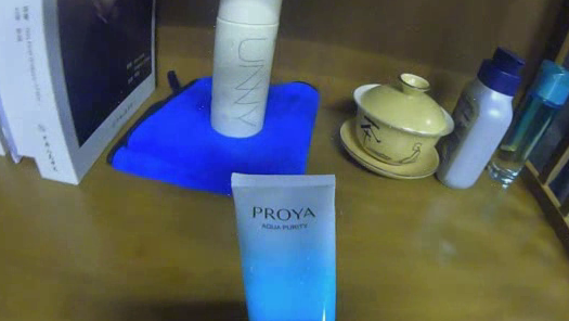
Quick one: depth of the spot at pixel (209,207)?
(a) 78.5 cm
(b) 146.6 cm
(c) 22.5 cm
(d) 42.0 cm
c
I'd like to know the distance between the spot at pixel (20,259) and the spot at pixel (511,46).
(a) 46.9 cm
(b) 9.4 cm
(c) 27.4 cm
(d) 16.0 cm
a
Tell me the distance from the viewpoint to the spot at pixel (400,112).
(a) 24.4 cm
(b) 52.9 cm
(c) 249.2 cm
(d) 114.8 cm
a
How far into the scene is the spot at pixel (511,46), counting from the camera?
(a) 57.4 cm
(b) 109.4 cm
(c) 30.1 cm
c
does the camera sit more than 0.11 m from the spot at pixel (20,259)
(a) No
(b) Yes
b
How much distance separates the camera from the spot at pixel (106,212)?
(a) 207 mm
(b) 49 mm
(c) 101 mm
a
